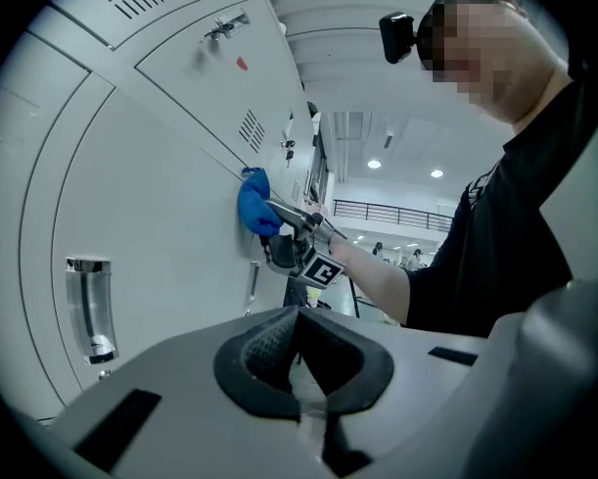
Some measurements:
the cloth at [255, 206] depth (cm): 23
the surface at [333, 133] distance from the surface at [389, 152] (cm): 201
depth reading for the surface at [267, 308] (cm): 43
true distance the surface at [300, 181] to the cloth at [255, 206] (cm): 39
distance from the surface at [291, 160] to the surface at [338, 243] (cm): 33
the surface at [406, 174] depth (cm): 455
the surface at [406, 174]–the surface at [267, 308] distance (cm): 639
